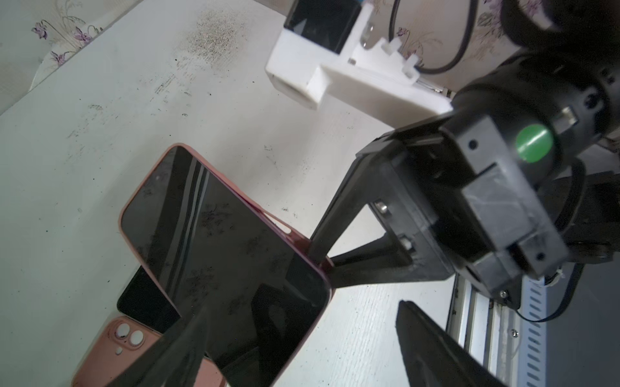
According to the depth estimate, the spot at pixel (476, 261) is 3 inches from the camera.
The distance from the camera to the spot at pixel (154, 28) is 16 inches.
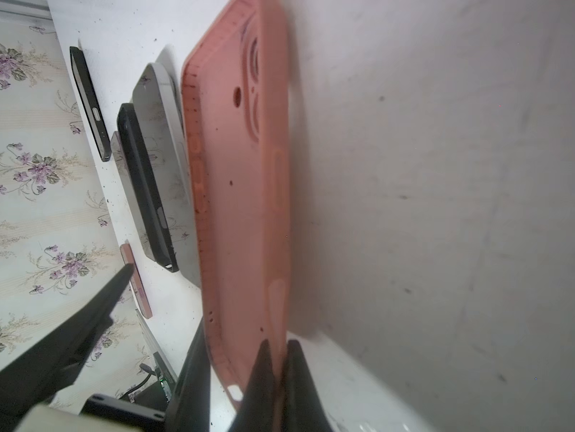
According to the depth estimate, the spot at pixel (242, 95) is 4 inches from the camera.
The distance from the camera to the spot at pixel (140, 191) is 10 inches.
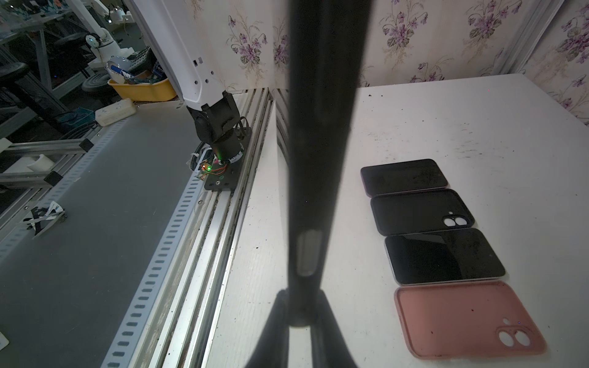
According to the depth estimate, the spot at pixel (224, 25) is 23 inches from the camera.
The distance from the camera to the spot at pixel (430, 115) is 20 inches.
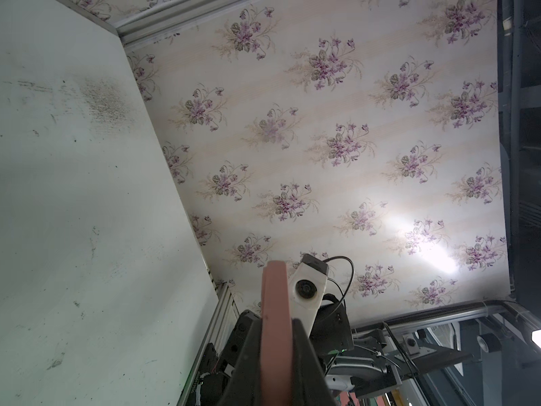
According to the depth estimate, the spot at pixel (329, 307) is 12 inches from the camera.
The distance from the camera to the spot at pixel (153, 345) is 17 inches.
